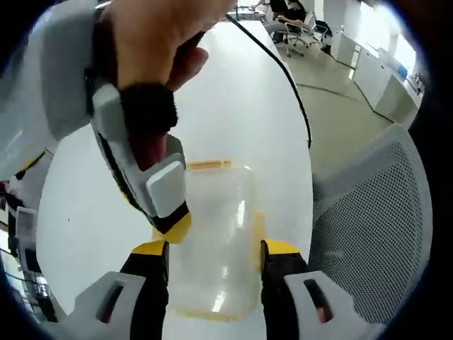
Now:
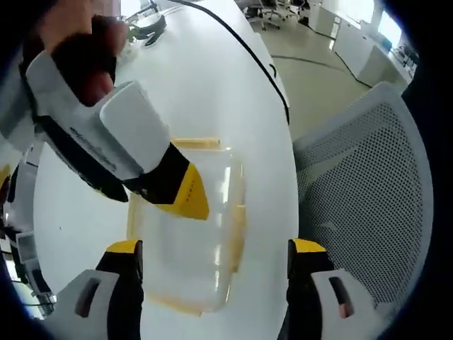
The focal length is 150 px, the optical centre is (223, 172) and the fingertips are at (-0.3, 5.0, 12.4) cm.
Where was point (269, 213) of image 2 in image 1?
[282, 230]
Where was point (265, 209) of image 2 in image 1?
[279, 226]
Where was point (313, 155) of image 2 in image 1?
[330, 188]
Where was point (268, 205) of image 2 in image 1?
[282, 223]
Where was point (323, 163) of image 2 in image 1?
[338, 195]
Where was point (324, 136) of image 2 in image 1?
[342, 171]
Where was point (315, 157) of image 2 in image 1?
[332, 190]
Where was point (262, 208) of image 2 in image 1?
[275, 226]
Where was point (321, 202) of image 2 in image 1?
[333, 229]
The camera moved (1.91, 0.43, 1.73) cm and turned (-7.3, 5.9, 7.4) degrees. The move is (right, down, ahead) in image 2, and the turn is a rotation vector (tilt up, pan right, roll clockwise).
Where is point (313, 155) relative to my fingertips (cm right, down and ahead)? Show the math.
Same point in image 1: (330, 188)
Lens distortion: too large to triangulate
Depth by eye ≈ 19.3 cm
Right of the camera ≈ 13.4 cm
Down from the camera ≈ -2.5 cm
From the fingertips = (right, down, depth) − fingertips = (13.4, -2.5, 19.3) − (-0.3, 5.0, 12.4) = (13.7, -7.5, 6.9) cm
Is that point where the fingertips would close? no
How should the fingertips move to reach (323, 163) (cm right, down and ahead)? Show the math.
Same point in image 1: (338, 195)
Lens distortion: too large to triangulate
Depth by eye ≈ 17.9 cm
Right of the camera ≈ 14.4 cm
Down from the camera ≈ -1.1 cm
From the fingertips = (right, down, depth) − fingertips = (14.4, -1.1, 17.9) − (-0.3, 5.0, 12.4) = (14.7, -6.1, 5.5) cm
Is that point where the fingertips would close? no
